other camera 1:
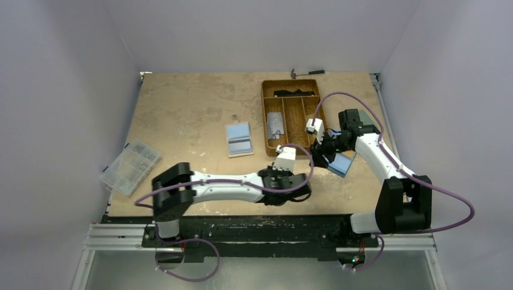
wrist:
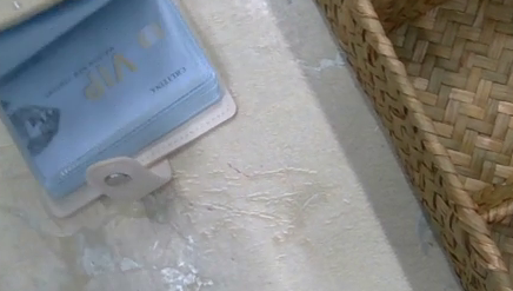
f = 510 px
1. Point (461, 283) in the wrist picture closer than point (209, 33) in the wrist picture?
Yes
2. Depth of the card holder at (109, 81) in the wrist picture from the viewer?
About 9.6 inches
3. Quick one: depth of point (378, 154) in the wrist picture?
About 9.0 inches
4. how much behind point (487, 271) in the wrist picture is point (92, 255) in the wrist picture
About 3.4 inches
